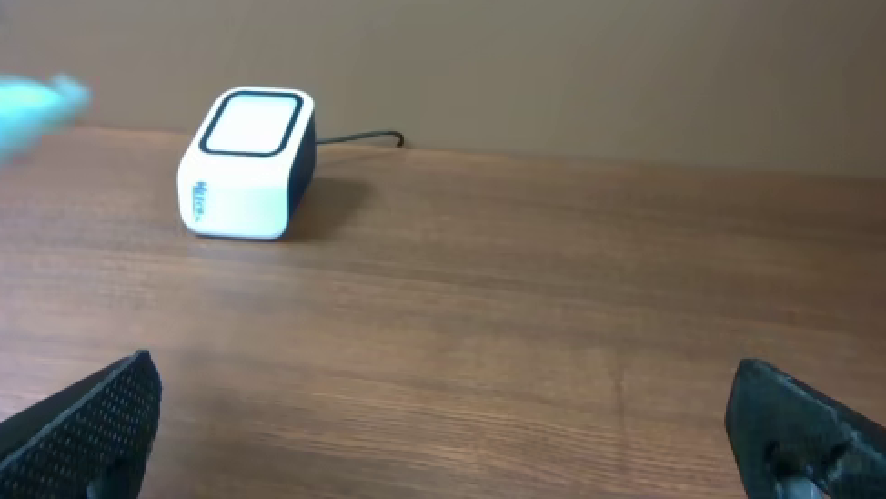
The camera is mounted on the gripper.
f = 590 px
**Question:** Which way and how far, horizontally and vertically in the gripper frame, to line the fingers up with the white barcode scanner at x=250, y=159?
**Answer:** Go 15.2 centimeters to the left and 11.1 centimeters down.

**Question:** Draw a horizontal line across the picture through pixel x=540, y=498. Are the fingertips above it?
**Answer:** Yes.

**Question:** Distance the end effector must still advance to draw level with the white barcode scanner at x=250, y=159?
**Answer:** The white barcode scanner at x=250, y=159: 34.4 centimeters.

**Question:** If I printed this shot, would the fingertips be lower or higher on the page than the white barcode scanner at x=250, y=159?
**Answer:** In the shot, the fingertips appear lower than the white barcode scanner at x=250, y=159.

